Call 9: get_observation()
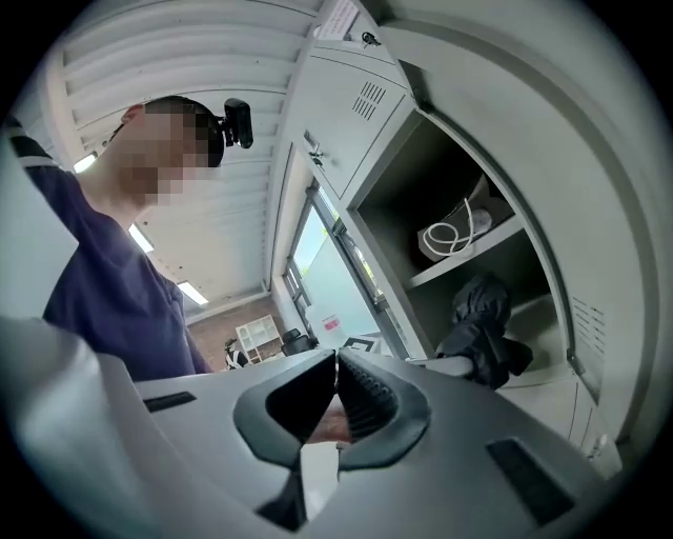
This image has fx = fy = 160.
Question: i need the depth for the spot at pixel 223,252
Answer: 2310 mm

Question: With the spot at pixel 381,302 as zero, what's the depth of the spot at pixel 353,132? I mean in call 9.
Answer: -1051 mm

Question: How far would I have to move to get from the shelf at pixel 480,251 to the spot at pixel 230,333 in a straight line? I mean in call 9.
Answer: 4412 mm

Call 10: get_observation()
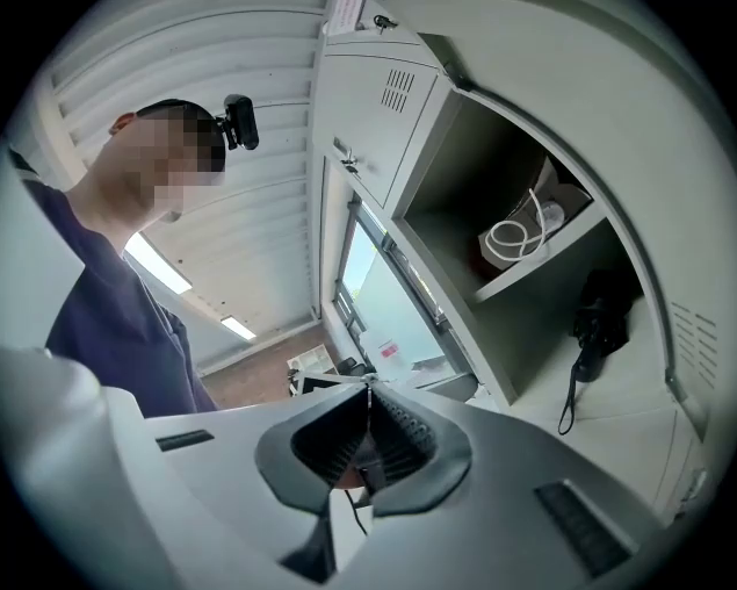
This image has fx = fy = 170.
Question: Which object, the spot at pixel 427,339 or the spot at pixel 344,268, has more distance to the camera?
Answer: the spot at pixel 344,268

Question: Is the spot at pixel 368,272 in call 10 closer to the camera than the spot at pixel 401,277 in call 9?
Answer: nope

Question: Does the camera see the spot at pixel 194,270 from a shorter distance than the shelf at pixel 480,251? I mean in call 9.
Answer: nope

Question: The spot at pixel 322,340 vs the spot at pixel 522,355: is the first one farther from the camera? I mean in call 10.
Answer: yep

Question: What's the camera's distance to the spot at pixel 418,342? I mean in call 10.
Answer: 1718 mm

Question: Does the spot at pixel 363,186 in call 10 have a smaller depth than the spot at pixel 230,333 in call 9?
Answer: yep

